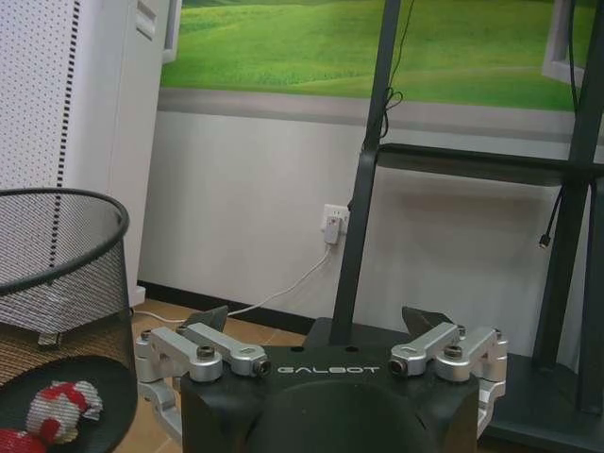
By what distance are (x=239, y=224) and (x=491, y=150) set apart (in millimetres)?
812

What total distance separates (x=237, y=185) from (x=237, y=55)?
1.443ft

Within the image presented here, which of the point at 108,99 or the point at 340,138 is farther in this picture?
the point at 340,138

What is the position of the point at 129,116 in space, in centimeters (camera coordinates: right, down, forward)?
(-43.5, -29.4, 95.0)

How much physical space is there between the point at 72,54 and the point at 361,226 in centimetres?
74.0

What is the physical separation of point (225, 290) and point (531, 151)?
1.041m

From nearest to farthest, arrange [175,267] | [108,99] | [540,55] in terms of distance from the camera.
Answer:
[108,99]
[540,55]
[175,267]

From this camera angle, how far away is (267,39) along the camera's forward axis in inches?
47.71

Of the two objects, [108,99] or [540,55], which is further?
[540,55]

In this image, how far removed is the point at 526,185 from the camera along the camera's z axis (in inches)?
40.84

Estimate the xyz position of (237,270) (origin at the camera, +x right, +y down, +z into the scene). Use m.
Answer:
(-0.207, 0.140, 1.270)

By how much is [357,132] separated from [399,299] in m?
0.536

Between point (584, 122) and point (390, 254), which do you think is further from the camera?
point (390, 254)

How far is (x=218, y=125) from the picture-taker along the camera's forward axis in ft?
4.155

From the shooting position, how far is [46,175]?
0.806 m

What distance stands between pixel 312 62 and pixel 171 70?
1.689ft

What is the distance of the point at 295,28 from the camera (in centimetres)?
118.7

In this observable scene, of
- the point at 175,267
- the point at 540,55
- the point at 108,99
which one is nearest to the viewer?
the point at 108,99

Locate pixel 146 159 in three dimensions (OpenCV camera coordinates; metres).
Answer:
(-0.428, -0.198, 1.043)

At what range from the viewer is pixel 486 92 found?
105.4 cm

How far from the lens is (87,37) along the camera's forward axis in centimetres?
79.1

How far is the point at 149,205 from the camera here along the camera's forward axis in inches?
52.95

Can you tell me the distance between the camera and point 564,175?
0.809 meters
